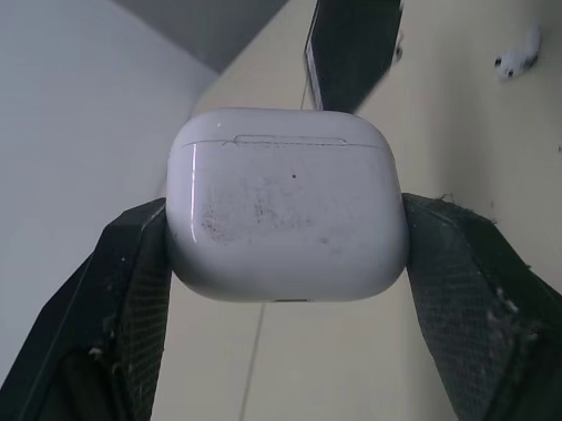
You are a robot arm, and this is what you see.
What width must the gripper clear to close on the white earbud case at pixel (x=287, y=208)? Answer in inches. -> 1.9 inches.
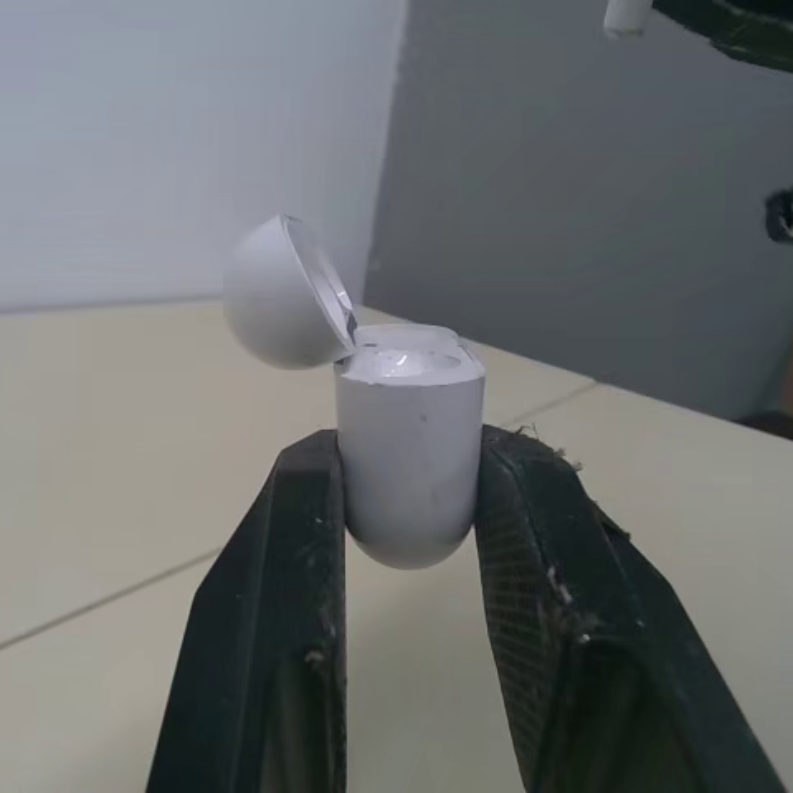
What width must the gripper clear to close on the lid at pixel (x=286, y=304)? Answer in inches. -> 0.7 inches.
